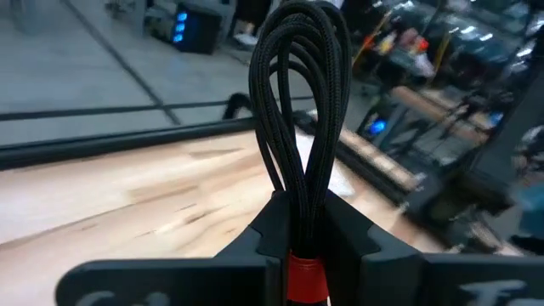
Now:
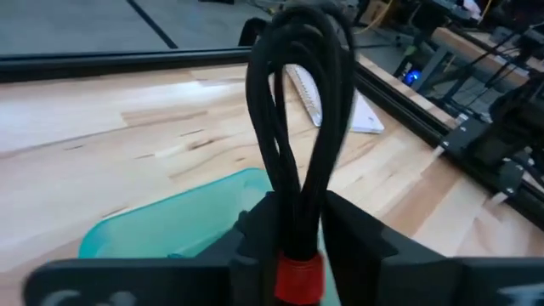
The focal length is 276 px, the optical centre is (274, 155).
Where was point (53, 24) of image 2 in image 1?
[31, 73]
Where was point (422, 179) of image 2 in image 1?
hidden
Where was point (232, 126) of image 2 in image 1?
[221, 198]
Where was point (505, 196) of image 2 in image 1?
[457, 250]
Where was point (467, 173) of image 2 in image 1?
[425, 230]
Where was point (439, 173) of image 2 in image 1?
[401, 232]
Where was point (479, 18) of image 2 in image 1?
[433, 73]
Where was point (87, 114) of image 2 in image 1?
[92, 194]
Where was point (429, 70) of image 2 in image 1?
[392, 123]
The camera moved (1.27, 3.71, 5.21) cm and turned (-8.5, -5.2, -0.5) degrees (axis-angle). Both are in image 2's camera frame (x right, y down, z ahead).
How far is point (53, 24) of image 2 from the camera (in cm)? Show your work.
Match in image 1: (31, 73)
Lens distortion: small
With the camera's turn undone = (31, 73) rotated by (8.5, 5.2, 0.5) degrees = (61, 32)
Parallax in x = 61 - 53 = 8 px, too small to triangulate
Depth by eye ≈ 176.8 cm
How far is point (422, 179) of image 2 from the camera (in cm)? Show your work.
Match in image 1: hidden, so can't triangulate
Depth by eye ≈ 38.7 cm
